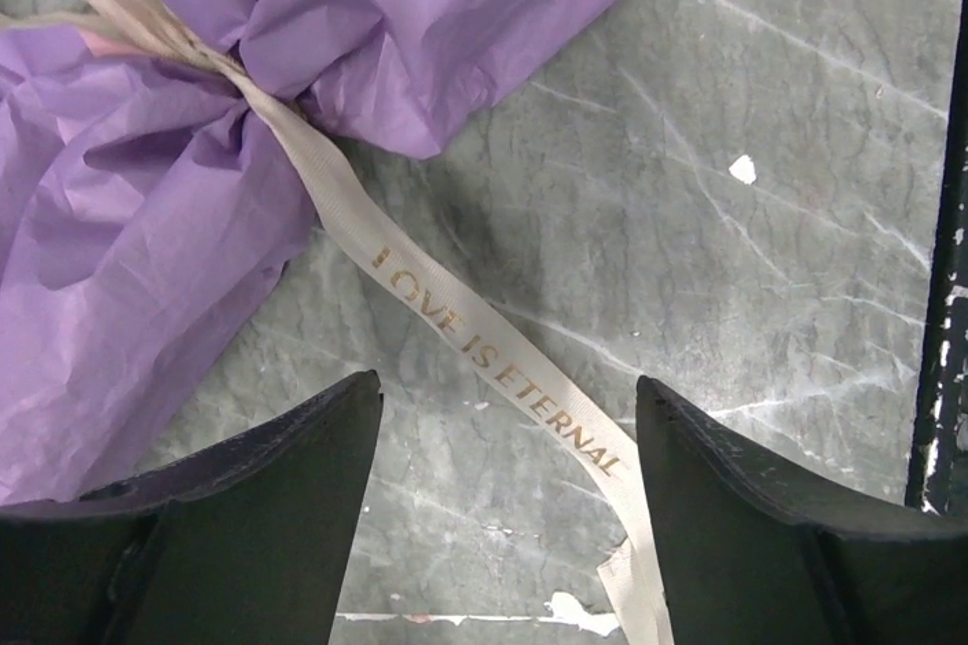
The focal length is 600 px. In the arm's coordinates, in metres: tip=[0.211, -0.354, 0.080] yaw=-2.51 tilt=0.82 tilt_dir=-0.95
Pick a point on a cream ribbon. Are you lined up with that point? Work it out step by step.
Cream ribbon: at (132, 19)
Where the gripper would land if it went straight down: (512, 356)
Gap right in the picture ≈ -0.102 m
Gap up in the picture ≈ 0.097 m
Picture right, in the arm's axes = (cos(yaw), sin(yaw)) = (cos(-2.51), sin(-2.51)) = (-0.807, -0.590)
Picture up, in the arm's axes = (-sin(yaw), cos(yaw)) = (0.590, -0.807)
Move = gap right * picture right + gap up * picture up = -0.102 * (-0.807, -0.590) + 0.097 * (0.590, -0.807) = (0.140, -0.018) m
Target = tip + move = (0.211, -0.354) + (0.140, -0.018) = (0.351, -0.372) m
Distance to move = sqrt(0.140^2 + (-0.018)^2) = 0.141 m
Lined up (within 0.02 m)? 0.141 >= 0.02, so no
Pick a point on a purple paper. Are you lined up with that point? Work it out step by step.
Purple paper: at (132, 212)
Where the gripper would land if it went straight down: (512, 356)
Gap right in the picture ≈ -0.091 m
Gap up in the picture ≈ 0.043 m
Picture right, in the arm's axes = (cos(yaw), sin(yaw)) = (cos(-2.51), sin(-2.51)) = (-0.807, -0.590)
Picture up, in the arm's axes = (-sin(yaw), cos(yaw)) = (0.590, -0.807)
Move = gap right * picture right + gap up * picture up = -0.091 * (-0.807, -0.590) + 0.043 * (0.590, -0.807) = (0.099, 0.019) m
Target = tip + move = (0.211, -0.354) + (0.099, 0.019) = (0.310, -0.335) m
Distance to move = sqrt(0.099^2 + 0.019^2) = 0.101 m
Lined up (within 0.02 m)? 0.101 >= 0.02, so no
